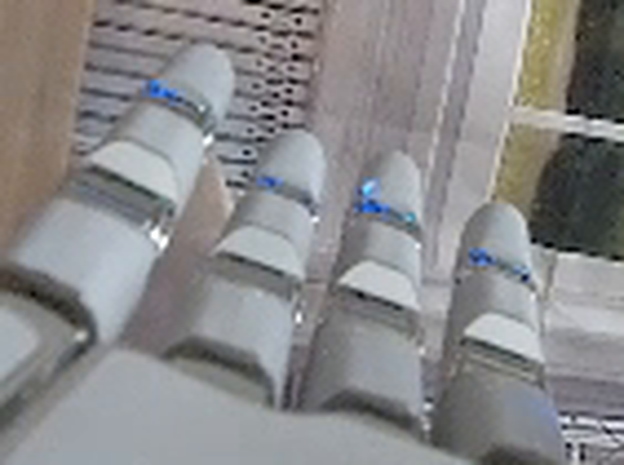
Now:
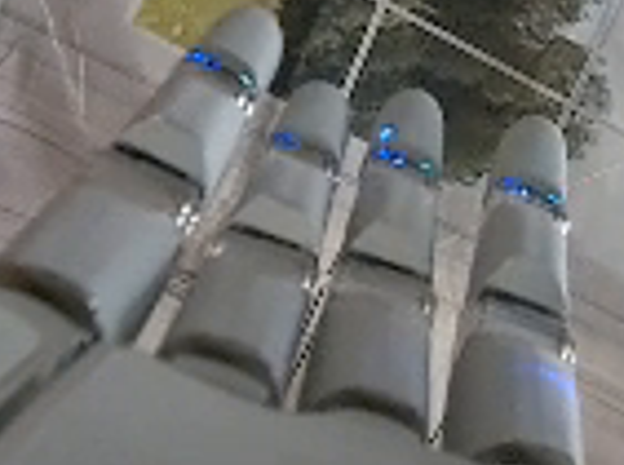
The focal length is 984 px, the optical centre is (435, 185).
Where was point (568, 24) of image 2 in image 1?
out of view
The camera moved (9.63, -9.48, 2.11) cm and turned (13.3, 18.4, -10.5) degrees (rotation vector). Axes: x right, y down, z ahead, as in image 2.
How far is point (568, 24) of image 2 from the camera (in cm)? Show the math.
Match in image 1: out of view, so can't triangulate
Depth by eye ≈ 60.1 cm
